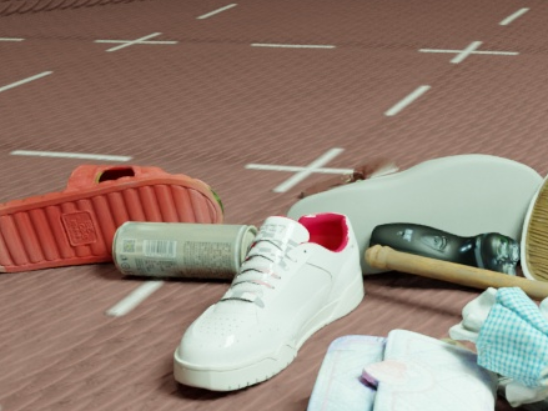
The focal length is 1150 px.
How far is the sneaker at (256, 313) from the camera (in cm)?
97.2
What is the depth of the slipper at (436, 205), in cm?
113.2
